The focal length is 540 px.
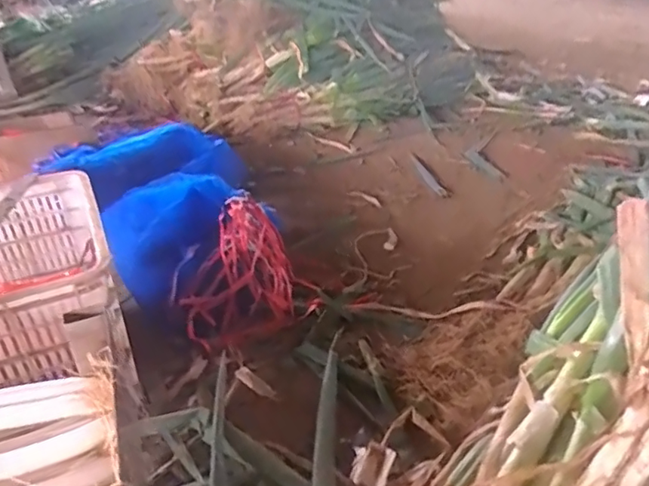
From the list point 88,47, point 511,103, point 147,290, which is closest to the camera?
point 147,290

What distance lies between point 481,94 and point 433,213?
979 millimetres

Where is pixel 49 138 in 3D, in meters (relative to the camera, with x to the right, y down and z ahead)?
(-0.703, -0.267, 1.390)

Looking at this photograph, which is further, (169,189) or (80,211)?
(169,189)

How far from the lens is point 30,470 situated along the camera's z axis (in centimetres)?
47.2

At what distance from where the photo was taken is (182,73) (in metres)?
1.910

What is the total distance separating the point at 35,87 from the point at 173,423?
136.6 cm

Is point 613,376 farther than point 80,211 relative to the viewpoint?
No

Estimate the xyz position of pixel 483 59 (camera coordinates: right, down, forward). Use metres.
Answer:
(0.729, -0.843, 2.497)

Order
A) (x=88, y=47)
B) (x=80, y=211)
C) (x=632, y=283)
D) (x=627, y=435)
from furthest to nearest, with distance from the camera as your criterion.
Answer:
(x=88, y=47)
(x=80, y=211)
(x=632, y=283)
(x=627, y=435)

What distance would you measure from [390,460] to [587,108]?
172.3cm

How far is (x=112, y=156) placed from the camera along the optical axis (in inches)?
48.82

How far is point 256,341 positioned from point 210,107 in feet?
3.506

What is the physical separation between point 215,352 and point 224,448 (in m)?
0.222

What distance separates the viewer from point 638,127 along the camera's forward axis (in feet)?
5.825

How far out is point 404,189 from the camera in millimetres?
1505

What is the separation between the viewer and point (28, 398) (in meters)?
0.519

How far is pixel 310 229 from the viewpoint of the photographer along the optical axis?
47.85 inches

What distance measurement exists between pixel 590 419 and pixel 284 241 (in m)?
0.734

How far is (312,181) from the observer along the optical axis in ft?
4.962

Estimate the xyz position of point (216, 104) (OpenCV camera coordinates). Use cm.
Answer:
(-36.0, -46.3, 181.9)

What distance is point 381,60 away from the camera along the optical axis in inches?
78.10

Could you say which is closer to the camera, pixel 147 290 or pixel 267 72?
pixel 147 290
